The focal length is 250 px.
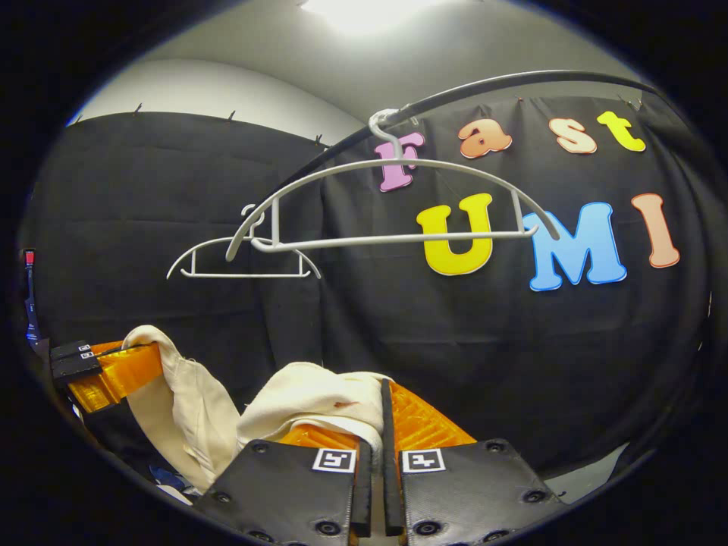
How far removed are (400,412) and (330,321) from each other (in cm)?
101.0

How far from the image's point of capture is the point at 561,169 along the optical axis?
1.900 feet

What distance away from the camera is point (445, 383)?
774 mm

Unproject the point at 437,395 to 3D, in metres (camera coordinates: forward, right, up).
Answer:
(0.776, 0.270, -0.522)

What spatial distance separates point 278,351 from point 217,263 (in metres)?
0.484

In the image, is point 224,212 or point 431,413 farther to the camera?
point 224,212

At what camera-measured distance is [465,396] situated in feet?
2.355

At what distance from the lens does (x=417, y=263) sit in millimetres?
900

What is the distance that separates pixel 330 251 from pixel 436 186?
1.948 feet

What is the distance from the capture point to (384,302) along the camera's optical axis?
3.200 feet

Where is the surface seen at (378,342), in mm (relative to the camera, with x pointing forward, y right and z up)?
(946, 58, -319)

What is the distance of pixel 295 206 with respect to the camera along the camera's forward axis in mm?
1167

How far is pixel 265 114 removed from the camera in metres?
1.513

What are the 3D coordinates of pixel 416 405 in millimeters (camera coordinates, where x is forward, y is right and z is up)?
(100, 25, -73)

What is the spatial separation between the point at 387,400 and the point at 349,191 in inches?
47.62

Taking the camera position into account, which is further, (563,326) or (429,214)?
(429,214)

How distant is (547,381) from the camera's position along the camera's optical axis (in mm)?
557

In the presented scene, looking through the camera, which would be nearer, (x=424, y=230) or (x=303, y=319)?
(x=424, y=230)

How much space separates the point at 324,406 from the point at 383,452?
0.119 feet

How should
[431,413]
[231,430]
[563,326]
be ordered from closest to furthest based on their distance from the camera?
[431,413] < [231,430] < [563,326]

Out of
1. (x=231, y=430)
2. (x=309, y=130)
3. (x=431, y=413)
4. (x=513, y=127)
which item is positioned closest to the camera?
(x=431, y=413)

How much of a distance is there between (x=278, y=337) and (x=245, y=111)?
194.8cm

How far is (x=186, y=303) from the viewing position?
2.267 feet
